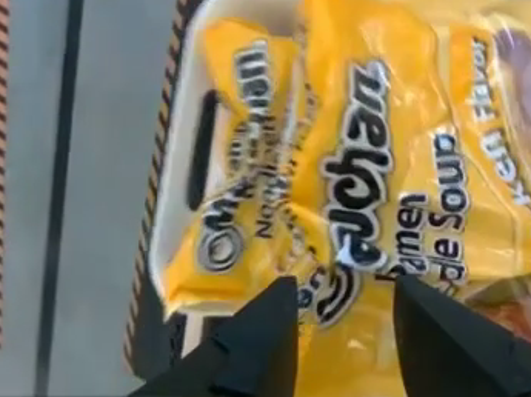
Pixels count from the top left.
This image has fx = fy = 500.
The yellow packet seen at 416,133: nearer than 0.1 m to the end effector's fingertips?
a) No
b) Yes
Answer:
b)
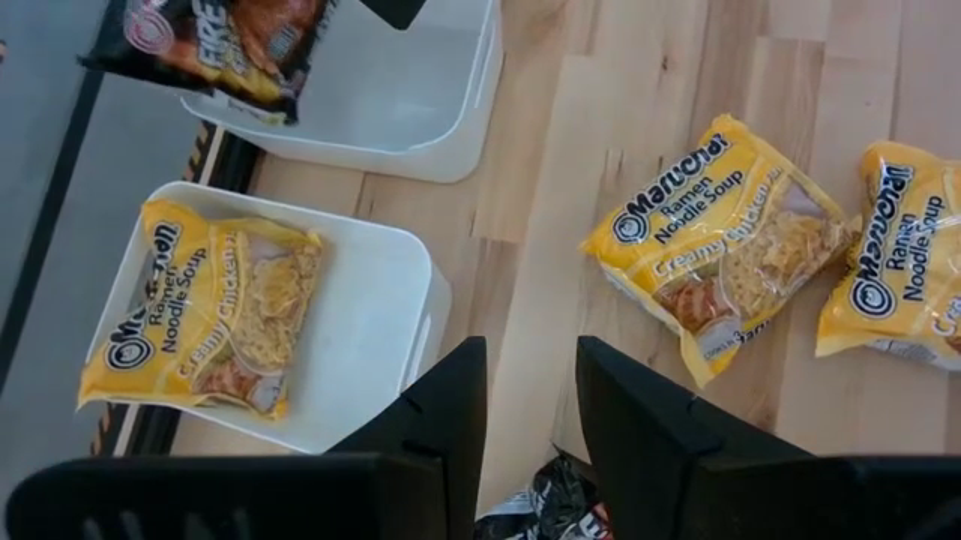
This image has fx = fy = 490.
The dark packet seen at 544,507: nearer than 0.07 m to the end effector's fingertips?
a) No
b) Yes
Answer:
a)
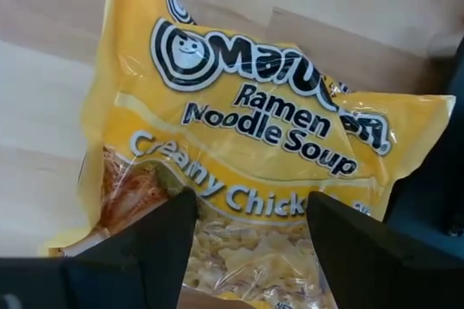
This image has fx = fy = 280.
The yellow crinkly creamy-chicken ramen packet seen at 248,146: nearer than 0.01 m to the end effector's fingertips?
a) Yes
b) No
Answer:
b)
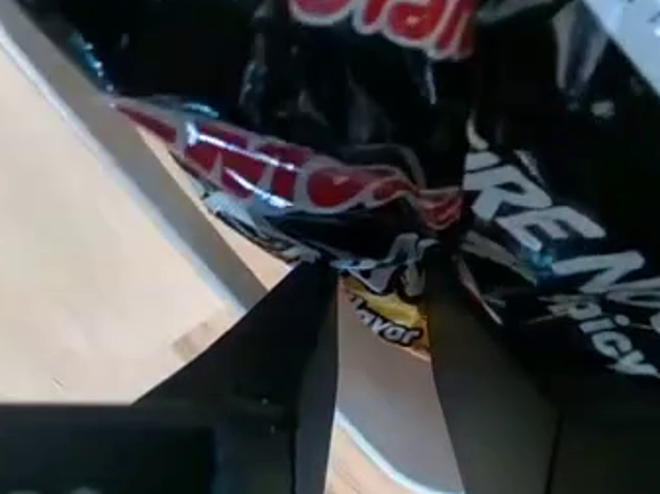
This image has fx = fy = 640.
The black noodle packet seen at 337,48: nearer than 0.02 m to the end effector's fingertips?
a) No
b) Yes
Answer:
a)
